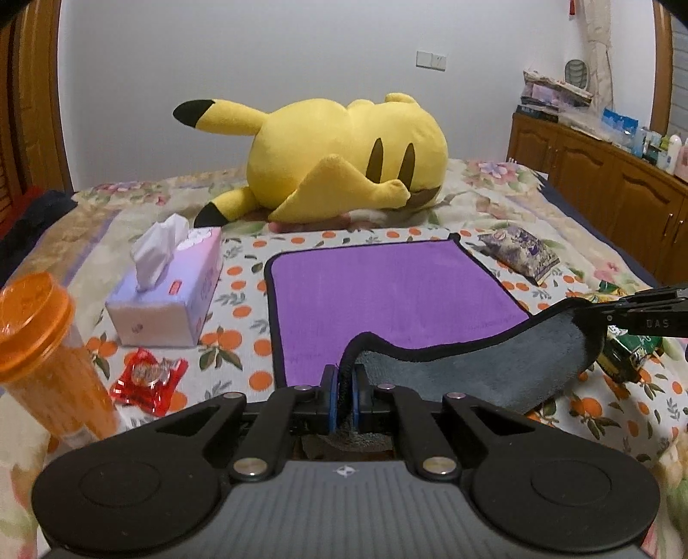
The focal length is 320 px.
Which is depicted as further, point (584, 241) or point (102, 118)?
point (102, 118)

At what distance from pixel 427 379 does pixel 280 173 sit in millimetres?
421

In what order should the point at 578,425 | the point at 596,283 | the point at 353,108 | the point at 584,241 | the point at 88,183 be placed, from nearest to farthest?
the point at 578,425
the point at 596,283
the point at 353,108
the point at 584,241
the point at 88,183

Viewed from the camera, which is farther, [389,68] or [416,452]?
[389,68]

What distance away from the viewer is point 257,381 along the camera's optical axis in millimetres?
259

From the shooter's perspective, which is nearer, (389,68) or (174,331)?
(174,331)

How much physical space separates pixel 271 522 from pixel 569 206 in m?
1.087

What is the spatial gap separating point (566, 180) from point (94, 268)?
184.6 cm

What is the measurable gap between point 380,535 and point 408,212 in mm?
607

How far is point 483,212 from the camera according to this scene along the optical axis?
0.663 meters

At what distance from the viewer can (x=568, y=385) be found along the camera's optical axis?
0.260 metres

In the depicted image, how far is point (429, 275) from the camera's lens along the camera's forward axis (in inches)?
15.83

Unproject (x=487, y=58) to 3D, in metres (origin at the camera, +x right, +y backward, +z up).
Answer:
(0.797, -1.300, 1.358)

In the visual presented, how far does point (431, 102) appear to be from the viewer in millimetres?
1446

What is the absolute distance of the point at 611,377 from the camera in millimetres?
266

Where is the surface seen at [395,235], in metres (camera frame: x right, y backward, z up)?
(0.077, -0.500, 0.100)

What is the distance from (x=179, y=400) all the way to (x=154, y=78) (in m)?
1.619

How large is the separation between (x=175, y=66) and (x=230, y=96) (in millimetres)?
344

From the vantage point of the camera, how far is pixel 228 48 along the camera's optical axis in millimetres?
1079

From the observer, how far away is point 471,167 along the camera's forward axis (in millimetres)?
908

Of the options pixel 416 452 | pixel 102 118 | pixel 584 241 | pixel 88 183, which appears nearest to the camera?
pixel 416 452

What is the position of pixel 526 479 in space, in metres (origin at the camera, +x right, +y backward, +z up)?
(0.037, -0.050, -0.037)

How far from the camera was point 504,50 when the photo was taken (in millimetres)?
1268
